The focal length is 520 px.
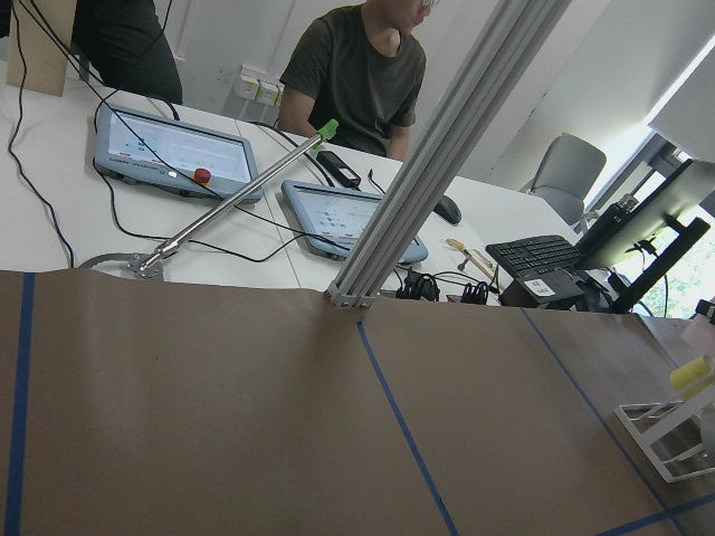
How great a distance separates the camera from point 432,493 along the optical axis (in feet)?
1.896

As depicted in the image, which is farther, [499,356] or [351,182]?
[351,182]

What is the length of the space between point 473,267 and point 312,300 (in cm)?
63.2

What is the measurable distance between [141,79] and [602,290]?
1.273 m

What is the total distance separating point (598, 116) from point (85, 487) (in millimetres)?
2726

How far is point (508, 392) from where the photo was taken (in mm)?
779

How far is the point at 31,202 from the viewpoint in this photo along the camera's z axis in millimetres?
769

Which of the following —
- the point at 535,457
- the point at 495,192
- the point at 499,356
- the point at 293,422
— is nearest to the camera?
the point at 293,422

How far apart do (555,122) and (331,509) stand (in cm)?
238.5

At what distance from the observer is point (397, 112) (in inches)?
68.12

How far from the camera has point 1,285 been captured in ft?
1.720

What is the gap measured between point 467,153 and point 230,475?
0.436 metres

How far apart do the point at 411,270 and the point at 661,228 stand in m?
0.669

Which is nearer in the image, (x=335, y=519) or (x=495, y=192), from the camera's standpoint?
(x=335, y=519)

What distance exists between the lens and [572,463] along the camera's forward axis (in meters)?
0.724

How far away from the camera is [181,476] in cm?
46.6

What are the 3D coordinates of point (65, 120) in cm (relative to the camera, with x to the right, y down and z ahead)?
(-54.0, -27.9, 95.5)

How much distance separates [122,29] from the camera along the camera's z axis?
1.202 metres

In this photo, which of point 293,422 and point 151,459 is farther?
point 293,422

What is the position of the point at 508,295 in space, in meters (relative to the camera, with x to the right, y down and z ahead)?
(0.340, 0.055, 1.173)

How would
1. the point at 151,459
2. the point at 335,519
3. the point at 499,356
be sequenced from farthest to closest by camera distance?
1. the point at 499,356
2. the point at 335,519
3. the point at 151,459

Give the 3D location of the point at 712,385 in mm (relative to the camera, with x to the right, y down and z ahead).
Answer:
(513, 166, 748)

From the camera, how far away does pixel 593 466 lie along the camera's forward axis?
741 millimetres
